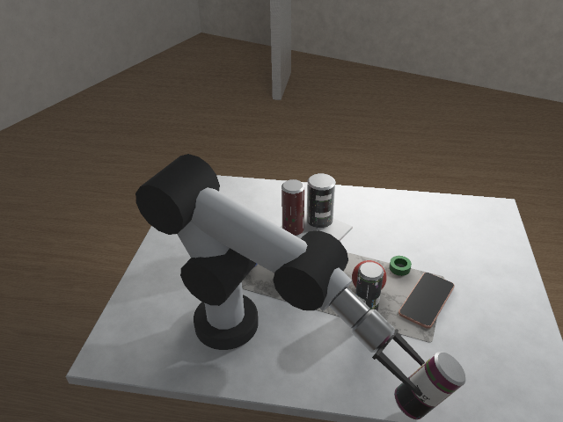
* **farther one between the phone at <427, 300> and the spot at pixel <129, 188>:** The spot at pixel <129, 188>
* **the can at <369, 284> depth:** 41.2 inches
* **true distance the can at <369, 284> to the spot at pixel <129, 188>:** 72.2 inches
* **depth to the spot at pixel <350, 366>:** 40.6 inches
* **how much farther the spot at pixel <201, 309> is than the spot at pixel <207, 241>:** 6.5 inches
* **the spot at pixel <176, 152> behind the spot at pixel <463, 395> (depth):** 74.2 inches
* **the spot at pixel <175, 181> depth from viewpoint:** 35.0 inches
* **the phone at <427, 300>–the spot at pixel <350, 366> distance:** 10.0 inches
